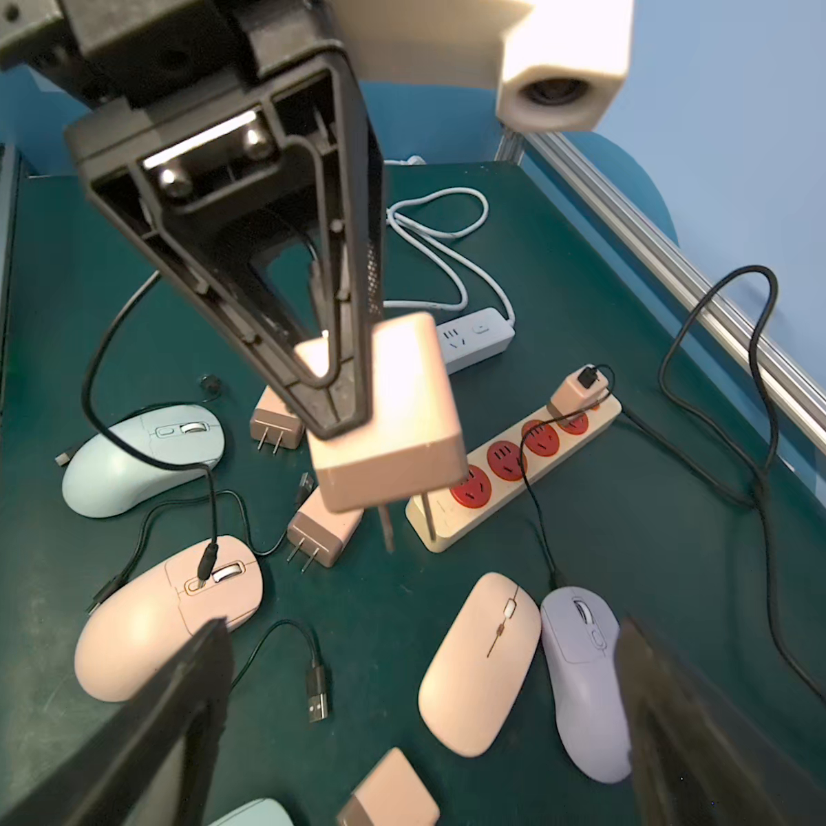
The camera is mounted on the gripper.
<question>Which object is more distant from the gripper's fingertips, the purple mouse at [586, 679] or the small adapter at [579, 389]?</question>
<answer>The small adapter.</answer>
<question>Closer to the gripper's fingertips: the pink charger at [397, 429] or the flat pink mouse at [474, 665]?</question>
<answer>The pink charger.</answer>
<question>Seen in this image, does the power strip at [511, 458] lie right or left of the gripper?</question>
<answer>Right.</answer>
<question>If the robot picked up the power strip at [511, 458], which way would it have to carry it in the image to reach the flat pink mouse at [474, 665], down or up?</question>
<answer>Down.</answer>
